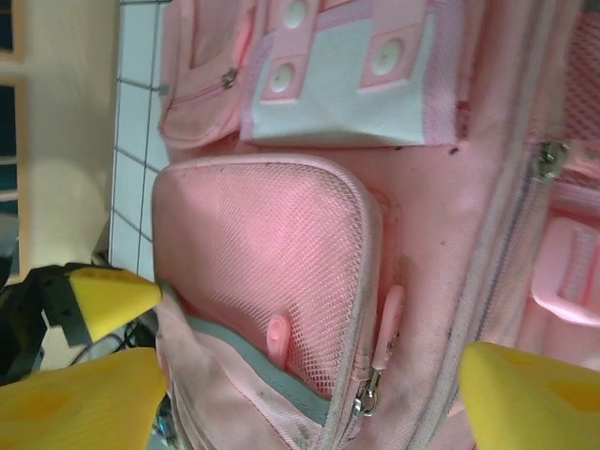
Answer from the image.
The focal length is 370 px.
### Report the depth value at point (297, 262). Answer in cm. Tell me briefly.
From the viewpoint of this photo, point (297, 262) is 15.8 cm away.

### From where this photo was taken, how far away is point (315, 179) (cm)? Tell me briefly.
From the lens, point (315, 179) is about 15.1 cm away.

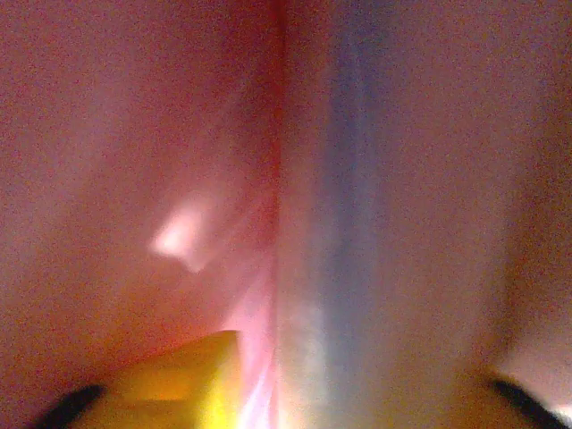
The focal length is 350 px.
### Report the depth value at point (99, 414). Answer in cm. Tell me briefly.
From the viewpoint of this photo, point (99, 414) is 5.6 cm away.

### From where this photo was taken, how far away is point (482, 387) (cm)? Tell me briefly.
From the lens, point (482, 387) is about 6.2 cm away.

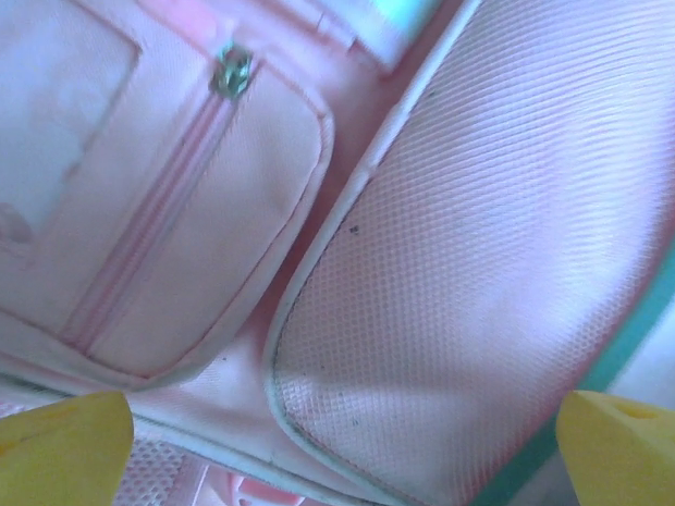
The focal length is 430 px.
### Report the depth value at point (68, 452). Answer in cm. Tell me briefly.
From the viewpoint of this photo, point (68, 452) is 7.3 cm away.

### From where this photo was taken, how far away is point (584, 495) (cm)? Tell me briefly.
From the lens, point (584, 495) is about 8.6 cm away.

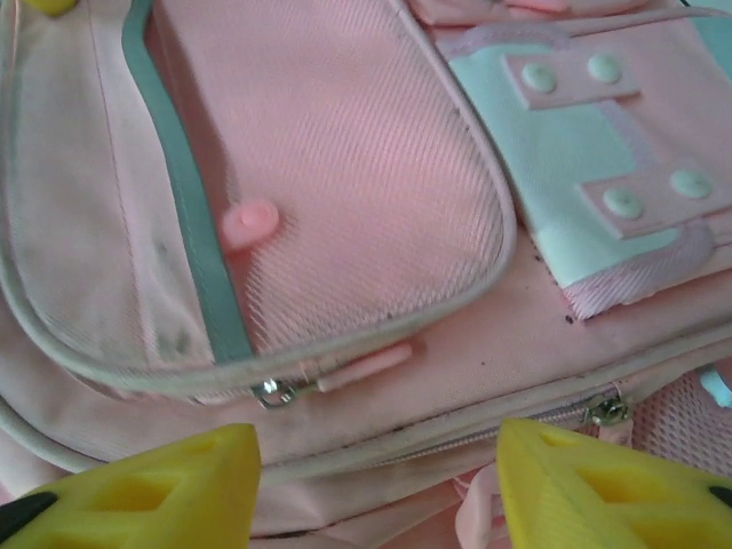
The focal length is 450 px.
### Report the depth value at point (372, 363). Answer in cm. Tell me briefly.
From the viewpoint of this photo, point (372, 363) is 12.5 cm away.

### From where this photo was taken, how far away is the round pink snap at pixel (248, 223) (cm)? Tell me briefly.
From the lens, the round pink snap at pixel (248, 223) is about 13.7 cm away.

